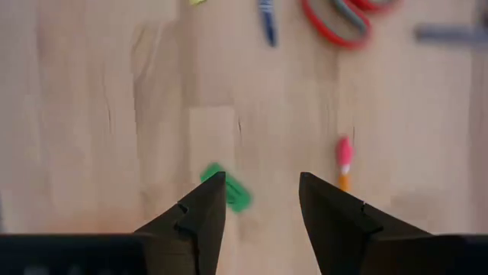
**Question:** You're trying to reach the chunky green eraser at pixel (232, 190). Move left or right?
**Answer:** left

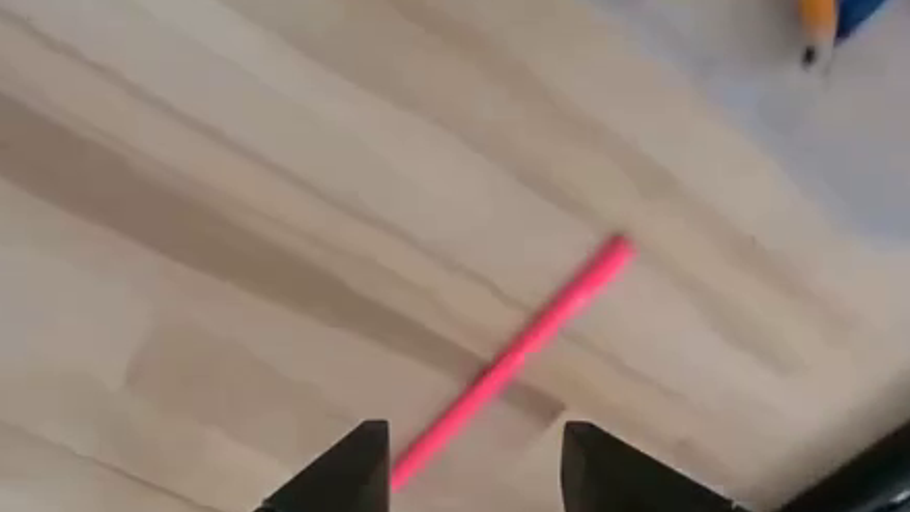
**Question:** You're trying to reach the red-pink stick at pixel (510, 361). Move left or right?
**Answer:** right

